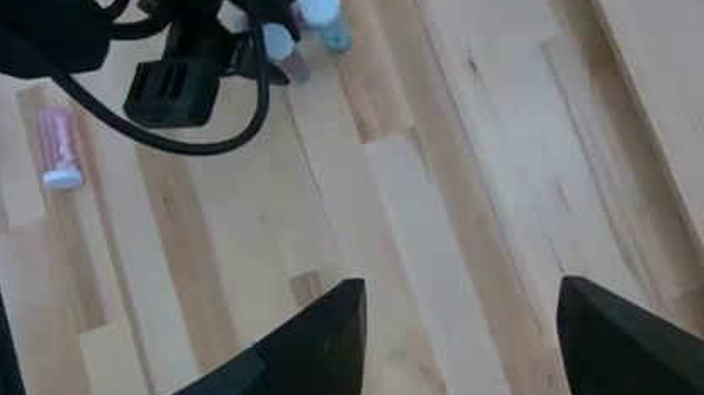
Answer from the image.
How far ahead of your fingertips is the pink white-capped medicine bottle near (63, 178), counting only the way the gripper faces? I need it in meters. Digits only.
0.312

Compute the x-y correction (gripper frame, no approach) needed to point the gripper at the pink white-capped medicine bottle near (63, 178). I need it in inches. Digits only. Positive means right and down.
-11.2, 2.9

